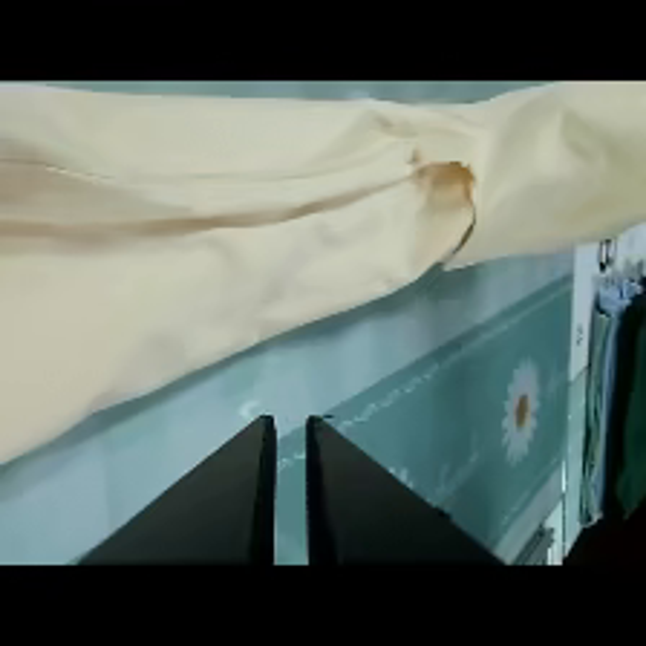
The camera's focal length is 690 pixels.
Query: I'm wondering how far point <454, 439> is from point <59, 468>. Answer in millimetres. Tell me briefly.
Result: The distance from point <59, 468> to point <454, 439> is 405 millimeters.
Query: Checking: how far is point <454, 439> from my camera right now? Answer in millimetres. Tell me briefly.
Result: Looking through the camera, point <454, 439> is about 615 millimeters away.
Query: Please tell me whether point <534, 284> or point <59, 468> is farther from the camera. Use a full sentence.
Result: Of point <534, 284> and point <59, 468>, the more distant from the viewpoint is point <534, 284>.
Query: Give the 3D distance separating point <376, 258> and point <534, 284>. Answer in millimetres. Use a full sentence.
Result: The segment joining point <376, 258> and point <534, 284> has a length of 377 millimeters.
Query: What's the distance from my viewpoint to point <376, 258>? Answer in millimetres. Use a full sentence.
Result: The distance from the camera to point <376, 258> comes out to 437 millimeters.
